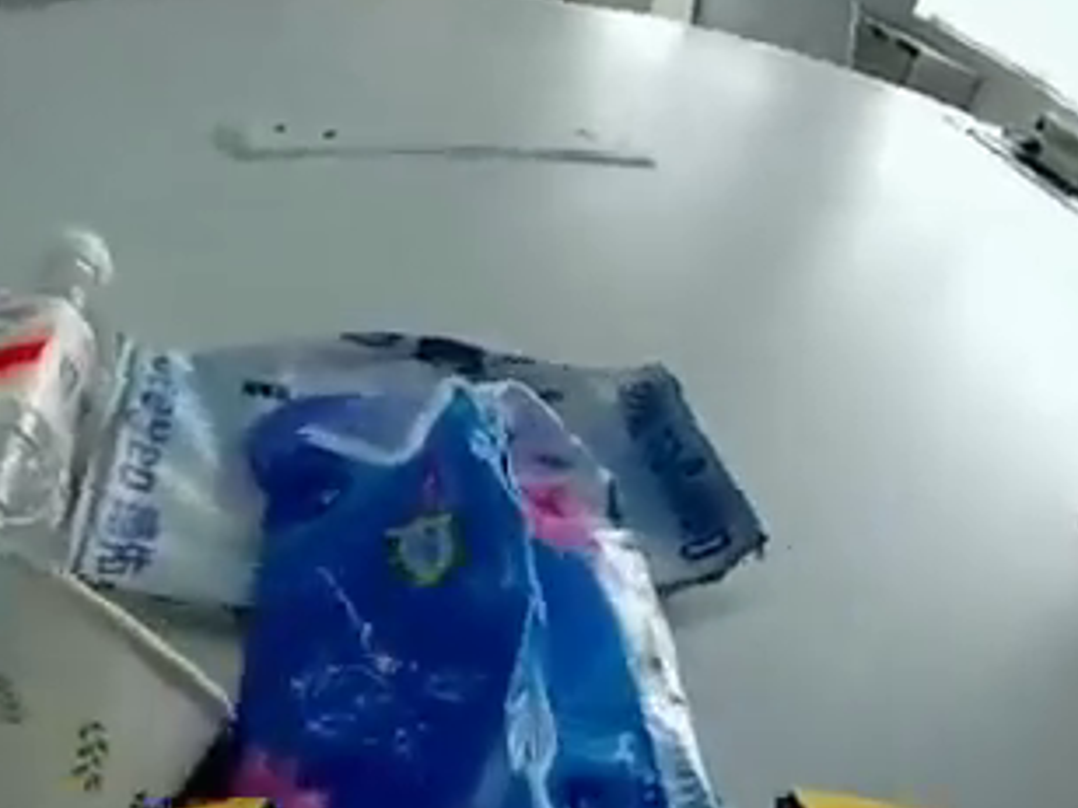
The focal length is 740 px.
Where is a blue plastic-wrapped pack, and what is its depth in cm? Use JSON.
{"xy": [463, 708], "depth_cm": 15.3}
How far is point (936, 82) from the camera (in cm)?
184.3
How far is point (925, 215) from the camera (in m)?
0.614
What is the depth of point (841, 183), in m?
0.597
